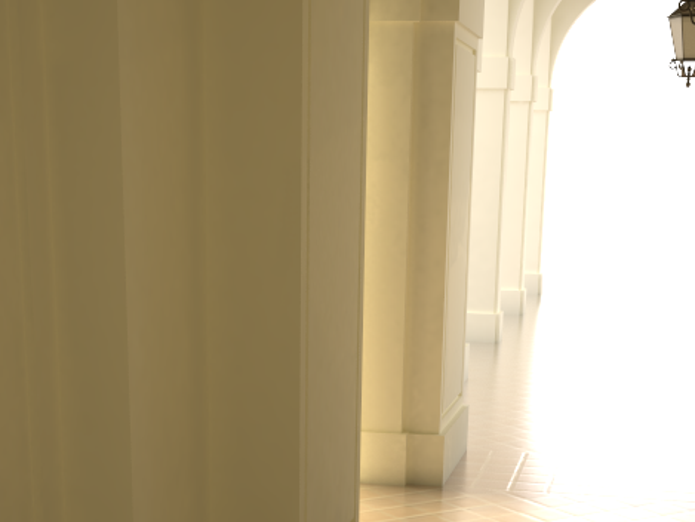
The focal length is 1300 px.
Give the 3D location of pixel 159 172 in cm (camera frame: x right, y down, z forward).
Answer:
(-78, -35, 556)

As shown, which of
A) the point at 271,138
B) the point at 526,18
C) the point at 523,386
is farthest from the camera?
the point at 526,18

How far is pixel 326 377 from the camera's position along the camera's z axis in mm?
6641

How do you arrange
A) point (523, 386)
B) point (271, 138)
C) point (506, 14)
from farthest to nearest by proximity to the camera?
point (506, 14)
point (523, 386)
point (271, 138)

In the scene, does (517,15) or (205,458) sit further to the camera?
(517,15)

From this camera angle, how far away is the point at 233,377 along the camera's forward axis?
619cm

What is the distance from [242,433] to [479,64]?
33.4 ft

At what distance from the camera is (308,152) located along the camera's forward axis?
6190mm

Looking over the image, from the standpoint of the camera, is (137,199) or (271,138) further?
(271,138)

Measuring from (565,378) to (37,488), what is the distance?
1179 cm

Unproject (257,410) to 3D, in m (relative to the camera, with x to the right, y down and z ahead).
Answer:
(-0.43, 0.70, 6.17)

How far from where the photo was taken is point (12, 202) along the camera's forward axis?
5.02m

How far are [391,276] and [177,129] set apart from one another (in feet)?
16.0

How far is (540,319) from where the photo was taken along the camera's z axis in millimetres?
22596

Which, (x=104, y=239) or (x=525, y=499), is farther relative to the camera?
(x=525, y=499)

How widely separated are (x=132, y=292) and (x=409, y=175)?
5.40 m

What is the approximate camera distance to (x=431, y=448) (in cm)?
1055

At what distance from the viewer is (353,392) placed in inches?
286

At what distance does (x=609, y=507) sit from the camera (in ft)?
32.6

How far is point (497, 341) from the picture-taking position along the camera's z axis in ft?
64.1

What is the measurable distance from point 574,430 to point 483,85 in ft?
24.8

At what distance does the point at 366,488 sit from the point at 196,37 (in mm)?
5282

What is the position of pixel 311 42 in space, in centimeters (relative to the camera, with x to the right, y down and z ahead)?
(-16, -95, 617)
